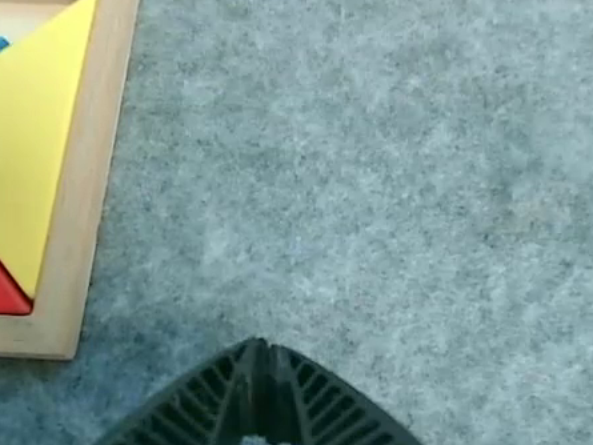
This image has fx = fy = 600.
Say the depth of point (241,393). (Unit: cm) about 11.3 centimetres
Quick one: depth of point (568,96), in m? about 0.179 metres
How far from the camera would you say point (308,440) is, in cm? about 9.7 centimetres
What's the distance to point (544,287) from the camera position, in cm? about 15.8 centimetres
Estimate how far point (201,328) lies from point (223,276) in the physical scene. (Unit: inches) about 0.6 inches
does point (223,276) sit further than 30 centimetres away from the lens no
